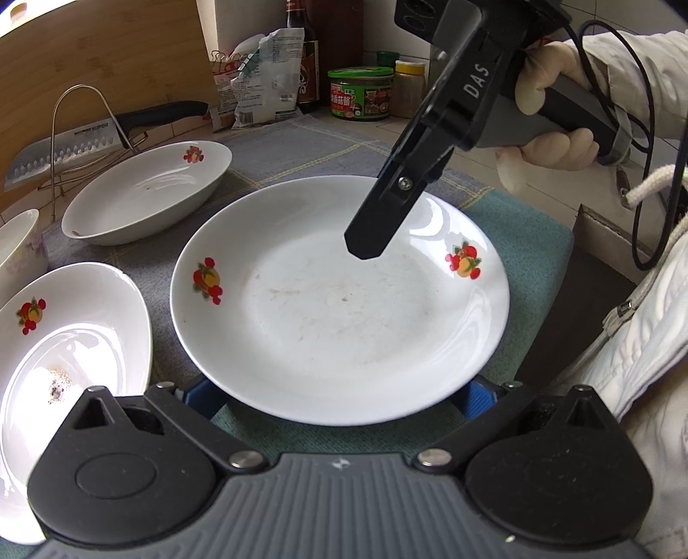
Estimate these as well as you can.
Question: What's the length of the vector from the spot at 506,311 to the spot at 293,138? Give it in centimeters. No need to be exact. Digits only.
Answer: 34

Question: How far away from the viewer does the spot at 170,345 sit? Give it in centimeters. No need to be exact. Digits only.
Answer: 16

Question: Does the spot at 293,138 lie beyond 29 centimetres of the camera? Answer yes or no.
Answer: Yes.

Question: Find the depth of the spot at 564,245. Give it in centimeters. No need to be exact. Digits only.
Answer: 23

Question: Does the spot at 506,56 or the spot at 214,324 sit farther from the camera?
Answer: spot at 214,324

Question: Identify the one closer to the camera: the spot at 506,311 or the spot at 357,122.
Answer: spot at 506,311

